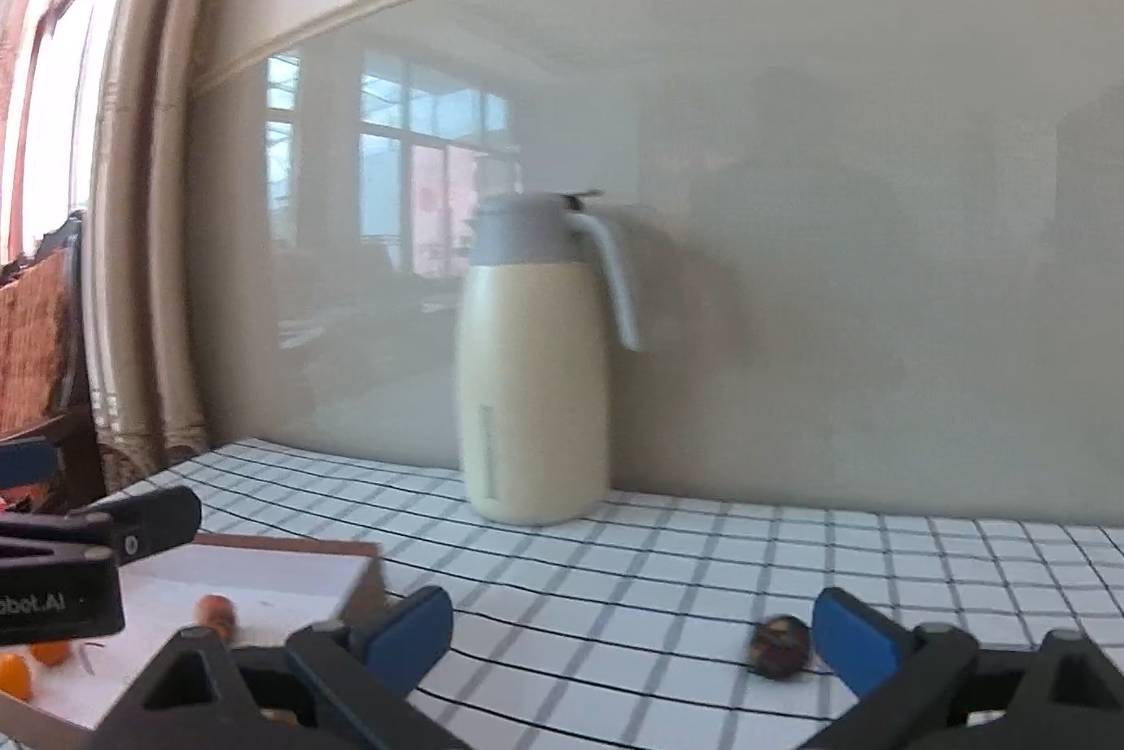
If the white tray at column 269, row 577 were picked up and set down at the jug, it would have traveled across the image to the right.
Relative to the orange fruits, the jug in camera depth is farther.
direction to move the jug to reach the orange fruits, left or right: left
